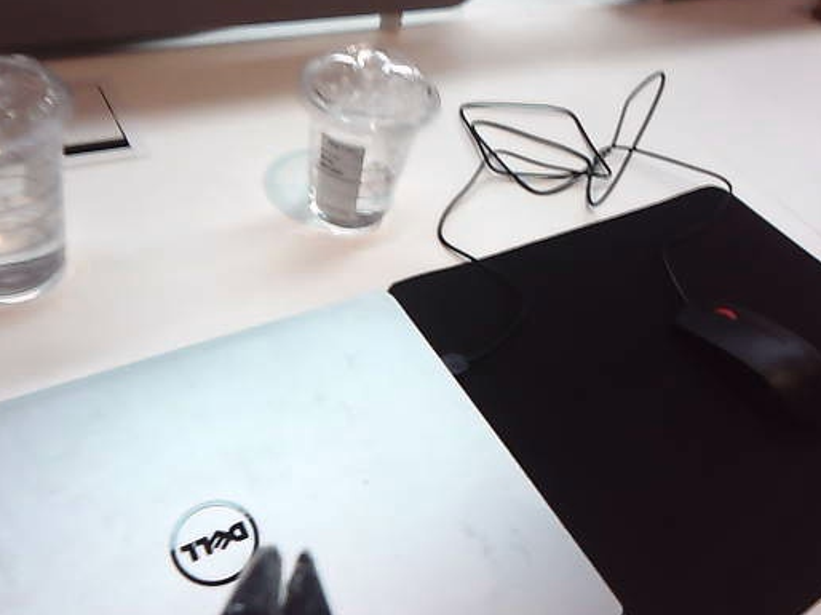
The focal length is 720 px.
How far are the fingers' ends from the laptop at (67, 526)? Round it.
28cm away.
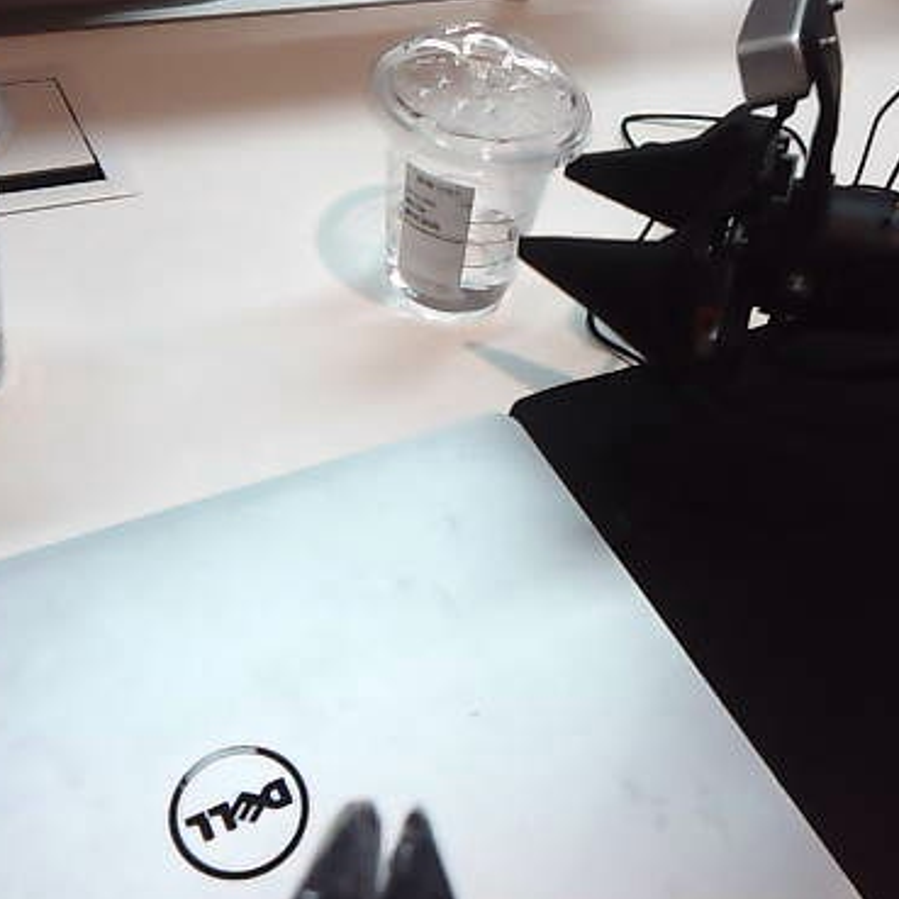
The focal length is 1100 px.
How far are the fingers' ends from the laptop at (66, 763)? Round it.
28cm away.
